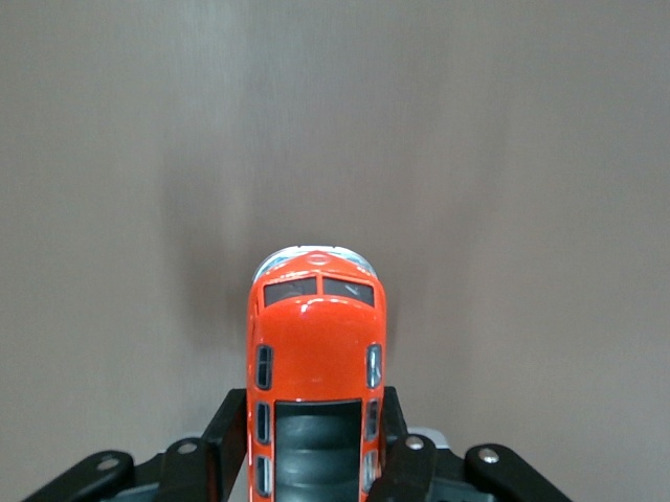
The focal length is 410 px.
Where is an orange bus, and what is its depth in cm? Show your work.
Location: (317, 300)
Endpoints: (247, 373), (383, 375)
Size in pixels = √((383 - 247)² + (375 - 373)²) = 136 px
Physical size ≈ 4.3 cm
Distance = focal length × physical size / size in pixels = 410 × 4.3 / 136 = 13.0 cm
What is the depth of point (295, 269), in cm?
12.9
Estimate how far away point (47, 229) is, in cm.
16.0
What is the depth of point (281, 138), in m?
0.167
